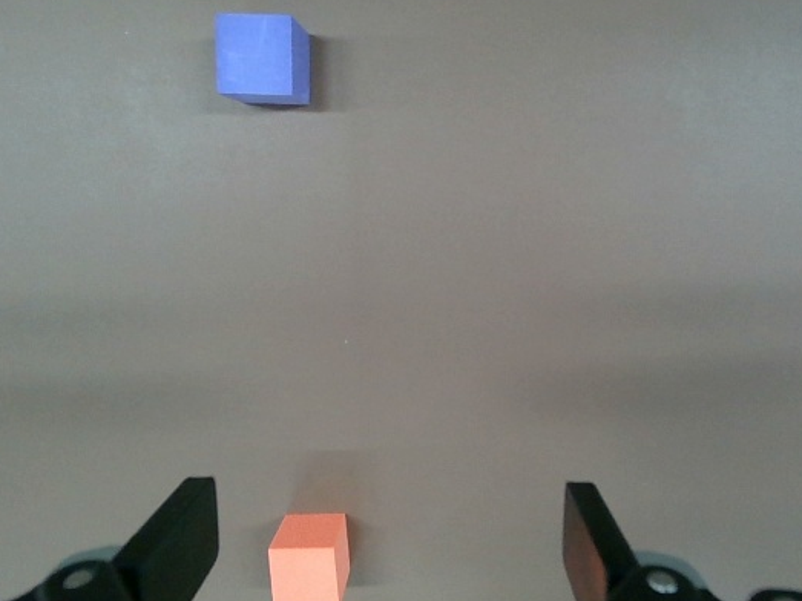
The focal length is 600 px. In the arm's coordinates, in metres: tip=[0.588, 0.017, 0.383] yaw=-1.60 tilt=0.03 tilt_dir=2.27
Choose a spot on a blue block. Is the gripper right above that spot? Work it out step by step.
Blue block: pixel (262, 48)
Going straight down, the gripper lands at: (428, 285)
Gap right in the picture ≈ -0.122 m
Gap up in the picture ≈ 0.196 m
Picture right, in the arm's axes = (cos(yaw), sin(yaw)) = (cos(-1.60), sin(-1.60)) = (-0.029, -1.000)
Picture up, in the arm's axes = (-sin(yaw), cos(yaw)) = (1.000, -0.029)
Move = gap right * picture right + gap up * picture up = -0.122 * (-0.029, -1.000) + 0.196 * (1.000, -0.029) = (0.200, 0.116) m
Goal = tip + move = (0.588, 0.017) + (0.200, 0.116) = (0.788, 0.133) m
Length of the move = sqrt(0.200^2 + 0.116^2) = 0.231 m
Lined up (within 0.02 m)? 0.231 >= 0.02, so no
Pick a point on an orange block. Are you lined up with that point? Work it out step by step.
Orange block: pixel (310, 546)
Going straight down, the gripper lands at: (428, 285)
Gap right in the picture ≈ -0.111 m
Gap up in the picture ≈ -0.236 m
Picture right, in the arm's axes = (cos(yaw), sin(yaw)) = (cos(-1.60), sin(-1.60)) = (-0.029, -1.000)
Picture up, in the arm's axes = (-sin(yaw), cos(yaw)) = (1.000, -0.029)
Move = gap right * picture right + gap up * picture up = -0.111 * (-0.029, -1.000) + (-0.236) * (1.000, -0.029) = (-0.233, 0.118) m
Goal = tip + move = (0.588, 0.017) + (-0.233, 0.118) = (0.355, 0.135) m
Length of the move = sqrt((-0.233)^2 + 0.118^2) = 0.261 m
Lined up (within 0.02 m)? 0.261 >= 0.02, so no
